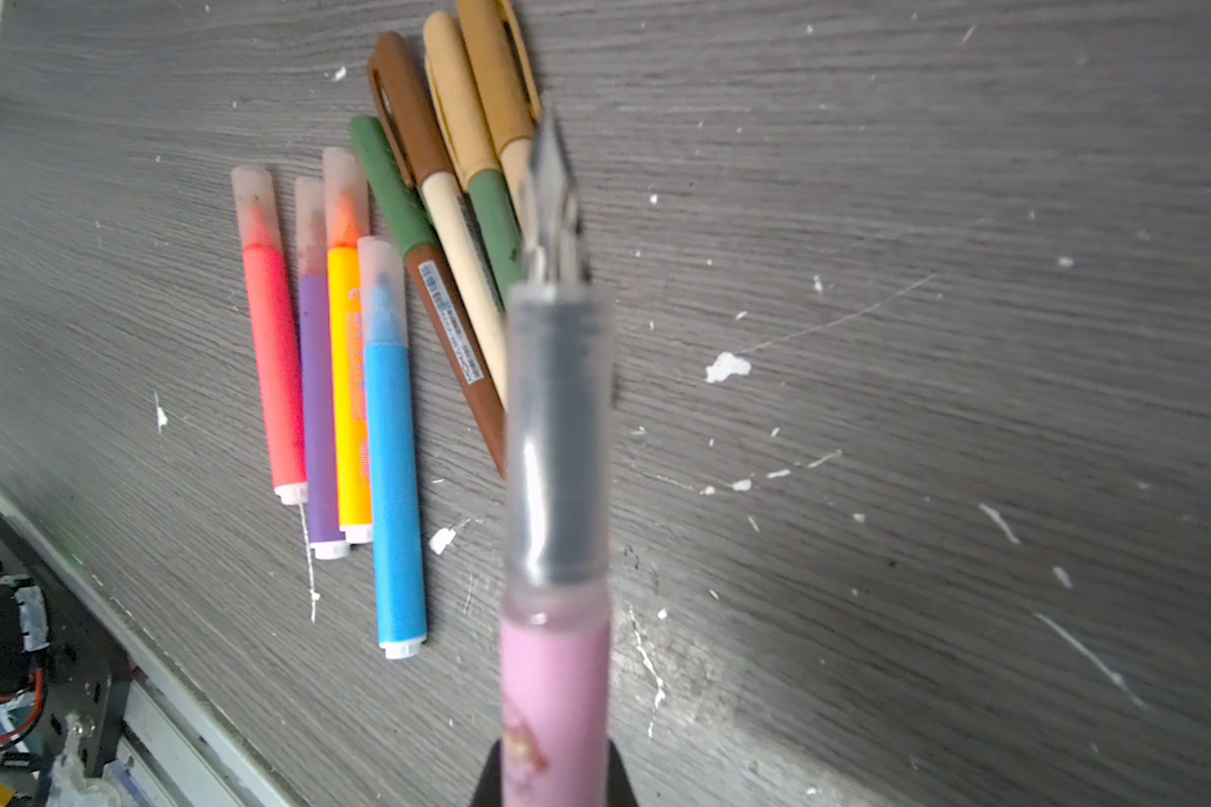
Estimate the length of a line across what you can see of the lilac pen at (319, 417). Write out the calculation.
Physical size ≈ 13.2 cm
Edge pixels: (303, 178), (329, 559)
Size in pixels = √((329 - 303)² + (559 - 178)²) = 382 px
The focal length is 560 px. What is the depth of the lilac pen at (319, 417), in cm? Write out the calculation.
Depth = focal length × physical size / size in pixels = 560 × 13.2 / 382 = 19.4 cm
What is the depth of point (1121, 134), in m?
0.11
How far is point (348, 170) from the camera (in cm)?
20.6
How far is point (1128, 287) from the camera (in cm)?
10.7
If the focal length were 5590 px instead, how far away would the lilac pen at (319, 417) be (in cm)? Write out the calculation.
Depth = focal length × physical size / size in pixels = 5590 × 13.2 / 382 = 193.2 cm
